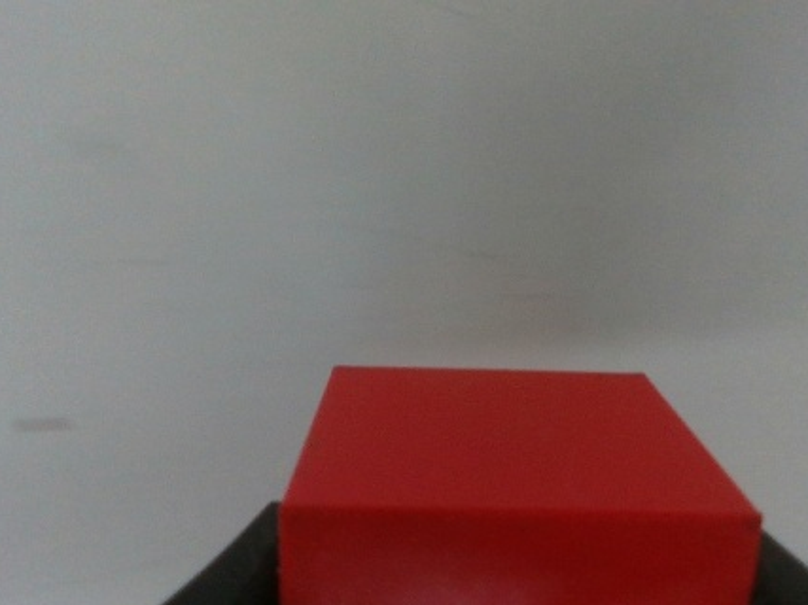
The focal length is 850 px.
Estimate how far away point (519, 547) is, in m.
0.098
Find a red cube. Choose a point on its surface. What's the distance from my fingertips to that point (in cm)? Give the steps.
Where the fingertips would meet: pixel (496, 566), depth ≈ 11.9 cm
Red cube: pixel (521, 526), depth ≈ 9.8 cm
Forward = object depth - fingertip depth = 9.8 - 11.9 = -2.1 cm
Right of the fingertips ≈ 0.2 cm
Down from the fingertips ≈ -1.0 cm
Total distance = sqrt(forward^2 + right^2 + down^2) = sqrt((-2.1)^2 + 0.2^2 + (-1.0)^2) = 2.3 cm
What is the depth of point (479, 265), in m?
0.180
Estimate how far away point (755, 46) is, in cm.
17.3
